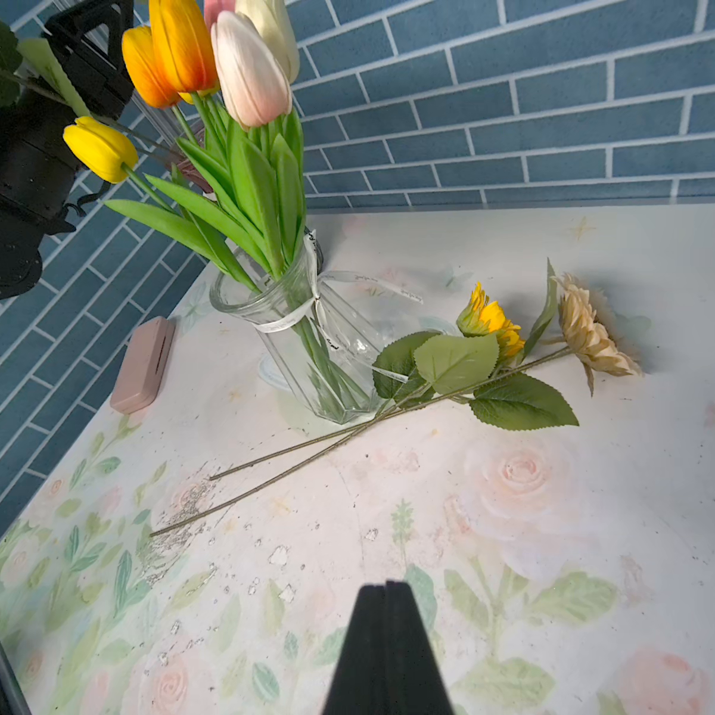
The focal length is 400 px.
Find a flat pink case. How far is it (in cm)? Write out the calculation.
Location: (144, 364)
Edges: (127, 414), (161, 316)
Span in pixels = sqrt((161 - 127)^2 + (414 - 316)^2) = 104 px
True span ≈ 16.1 cm
Distance from the camera = focal length * true span / span in pixels = 400 * 16.1 / 104 = 61.9 cm
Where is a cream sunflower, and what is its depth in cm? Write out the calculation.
Location: (594, 338)
Edges: (564, 275), (612, 375)
Span in pixels = sqrt((612 - 564)^2 + (375 - 275)^2) = 111 px
True span ≈ 8.6 cm
Distance from the camera = focal length * true span / span in pixels = 400 * 8.6 / 111 = 31.0 cm
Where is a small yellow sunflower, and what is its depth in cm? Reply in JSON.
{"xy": [490, 323], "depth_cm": 35.5}
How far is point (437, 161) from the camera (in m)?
0.54
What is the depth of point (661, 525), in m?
0.28
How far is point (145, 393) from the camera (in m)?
0.61
